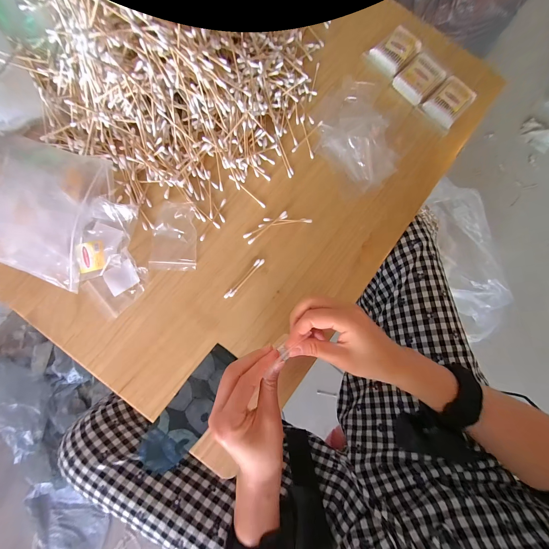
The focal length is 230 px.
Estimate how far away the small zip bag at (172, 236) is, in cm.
32.9
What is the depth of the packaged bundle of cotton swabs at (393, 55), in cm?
38.9
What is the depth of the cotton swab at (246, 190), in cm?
34.9
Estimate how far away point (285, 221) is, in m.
0.34
